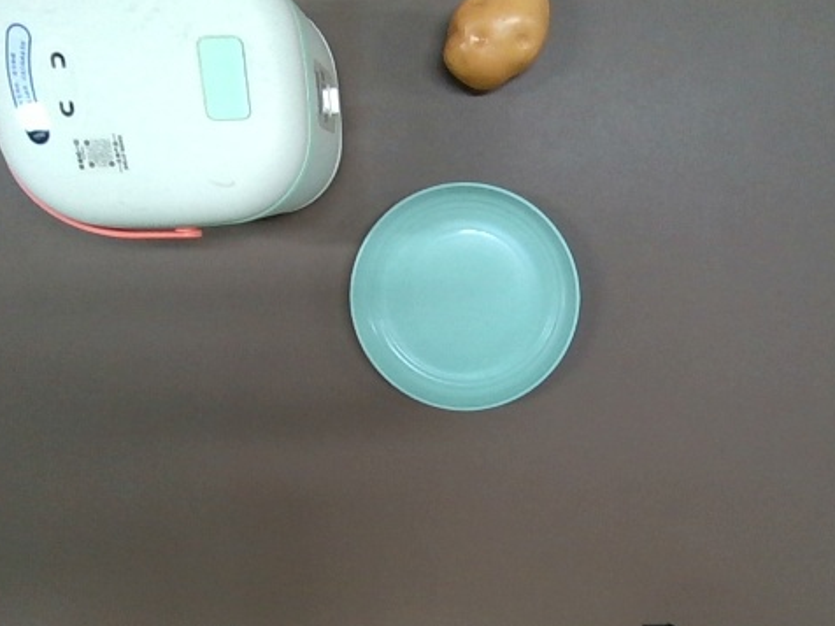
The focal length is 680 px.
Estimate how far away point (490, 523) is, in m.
0.66
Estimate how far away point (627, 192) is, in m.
0.58
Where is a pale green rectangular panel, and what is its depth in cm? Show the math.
Position in the image: (223, 78)
Edges: (202, 80), (246, 75)
Span in pixels = √((246 - 202)² + (80 - 75)²) = 44 px
Actual span ≈ 2.5 cm
Depth = focal length × actual span / span in pixels = 680 × 2.5 / 44 = 38.6 cm
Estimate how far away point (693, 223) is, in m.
0.59
